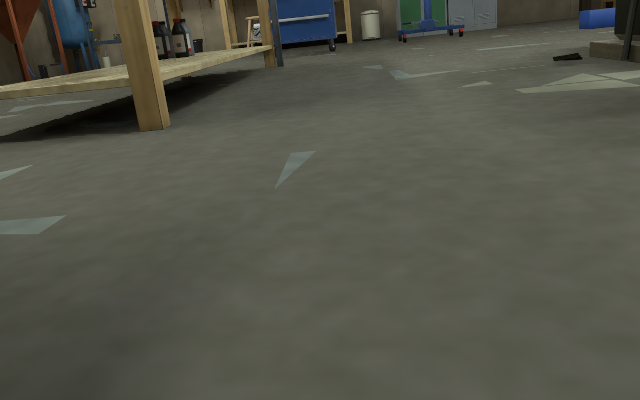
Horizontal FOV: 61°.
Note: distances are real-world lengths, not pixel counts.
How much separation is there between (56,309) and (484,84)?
1.56 m

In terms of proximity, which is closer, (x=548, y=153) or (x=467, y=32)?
(x=548, y=153)

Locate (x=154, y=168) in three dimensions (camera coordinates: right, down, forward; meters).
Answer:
(-0.330, -0.063, 1.085)

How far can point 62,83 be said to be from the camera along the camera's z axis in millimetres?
1616

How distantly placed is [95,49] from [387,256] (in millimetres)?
7554

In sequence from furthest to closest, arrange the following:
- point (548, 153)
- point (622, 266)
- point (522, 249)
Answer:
point (548, 153) → point (522, 249) → point (622, 266)

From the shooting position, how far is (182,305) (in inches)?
19.89

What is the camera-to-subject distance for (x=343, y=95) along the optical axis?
189.7 cm

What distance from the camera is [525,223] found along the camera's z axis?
23.93 inches

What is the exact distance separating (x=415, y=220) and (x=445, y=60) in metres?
2.41

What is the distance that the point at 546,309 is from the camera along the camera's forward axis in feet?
1.42

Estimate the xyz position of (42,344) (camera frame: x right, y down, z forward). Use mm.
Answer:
(-236, 123, 463)

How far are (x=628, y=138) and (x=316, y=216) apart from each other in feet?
1.90

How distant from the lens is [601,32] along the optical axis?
3.76 m

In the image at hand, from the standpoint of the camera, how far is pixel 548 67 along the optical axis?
205.7cm

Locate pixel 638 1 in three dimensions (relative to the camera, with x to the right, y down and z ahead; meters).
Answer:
(1.100, -0.686, 1.881)

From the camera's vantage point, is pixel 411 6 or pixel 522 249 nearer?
pixel 522 249

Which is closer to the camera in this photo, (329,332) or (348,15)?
(329,332)

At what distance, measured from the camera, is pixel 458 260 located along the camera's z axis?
53.5cm

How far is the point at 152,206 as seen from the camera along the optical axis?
2.718 ft

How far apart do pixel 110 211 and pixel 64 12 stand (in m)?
7.07

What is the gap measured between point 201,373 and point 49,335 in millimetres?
170

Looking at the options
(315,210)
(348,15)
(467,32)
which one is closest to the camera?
(315,210)
